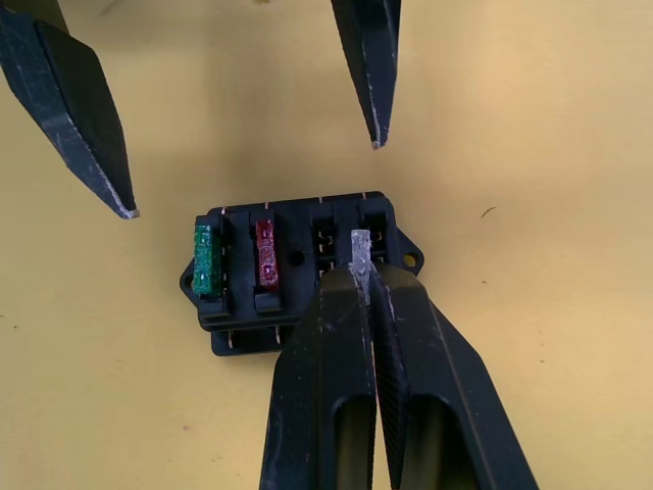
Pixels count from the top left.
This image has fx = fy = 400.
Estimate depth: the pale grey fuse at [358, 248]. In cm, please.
Approximately 10 centimetres.
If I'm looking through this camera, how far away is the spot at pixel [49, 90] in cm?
Approximately 9 centimetres.
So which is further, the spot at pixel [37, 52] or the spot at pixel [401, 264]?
The farther one is the spot at pixel [401, 264].
